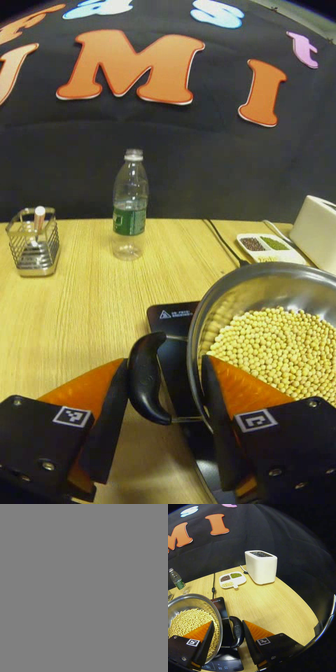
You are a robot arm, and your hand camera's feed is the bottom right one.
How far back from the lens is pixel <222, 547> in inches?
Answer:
19.1 inches
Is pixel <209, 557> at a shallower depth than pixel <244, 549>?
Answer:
Yes
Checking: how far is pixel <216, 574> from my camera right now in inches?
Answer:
20.3 inches
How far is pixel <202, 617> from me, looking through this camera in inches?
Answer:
6.8 inches
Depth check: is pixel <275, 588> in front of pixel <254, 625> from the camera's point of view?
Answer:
No
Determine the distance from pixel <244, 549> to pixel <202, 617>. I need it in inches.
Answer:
25.6 inches
